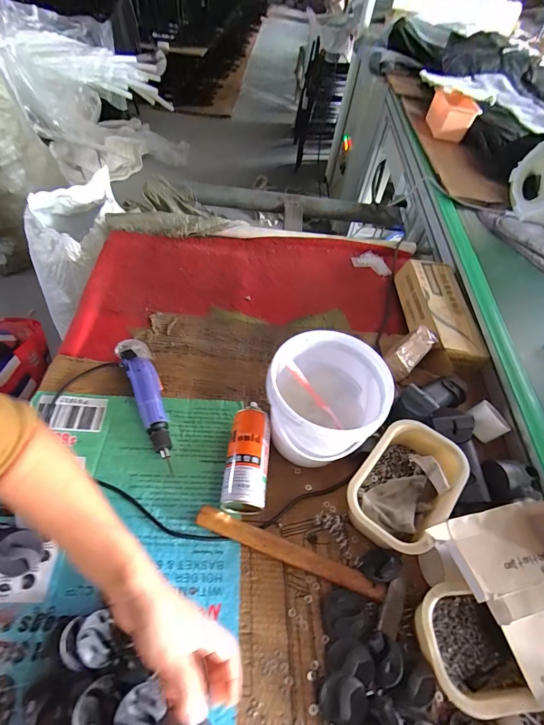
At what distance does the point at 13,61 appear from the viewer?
1.858 m

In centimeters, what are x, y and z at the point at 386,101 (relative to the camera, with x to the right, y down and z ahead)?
(55.9, -128.0, 184.9)

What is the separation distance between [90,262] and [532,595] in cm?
109.5

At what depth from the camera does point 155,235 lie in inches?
37.83

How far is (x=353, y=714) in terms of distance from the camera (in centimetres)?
39.9

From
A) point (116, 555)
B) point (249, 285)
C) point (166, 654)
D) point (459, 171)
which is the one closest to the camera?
point (166, 654)

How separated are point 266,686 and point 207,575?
15.0 centimetres

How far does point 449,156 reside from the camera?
133.5cm

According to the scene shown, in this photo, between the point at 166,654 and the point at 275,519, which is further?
the point at 275,519

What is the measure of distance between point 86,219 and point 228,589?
1.099 meters

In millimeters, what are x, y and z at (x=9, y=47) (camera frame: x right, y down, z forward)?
(-1305, -1546, 1786)

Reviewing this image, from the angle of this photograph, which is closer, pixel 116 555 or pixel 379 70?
pixel 116 555

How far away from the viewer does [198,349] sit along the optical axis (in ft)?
2.415

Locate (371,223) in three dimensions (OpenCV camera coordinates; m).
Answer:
(0.325, -0.455, 1.211)

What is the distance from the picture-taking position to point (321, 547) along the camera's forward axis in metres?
0.531

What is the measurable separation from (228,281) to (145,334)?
257mm

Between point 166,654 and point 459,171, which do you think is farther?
point 459,171

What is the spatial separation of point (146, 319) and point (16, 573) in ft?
1.668

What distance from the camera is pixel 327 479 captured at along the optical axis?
1.935 feet

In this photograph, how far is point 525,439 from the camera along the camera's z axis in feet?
2.063

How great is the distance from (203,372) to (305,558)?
386 mm

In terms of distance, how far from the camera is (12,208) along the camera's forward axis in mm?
1657

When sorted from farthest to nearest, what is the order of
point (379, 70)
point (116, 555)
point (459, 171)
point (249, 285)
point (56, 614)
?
point (379, 70), point (459, 171), point (249, 285), point (56, 614), point (116, 555)
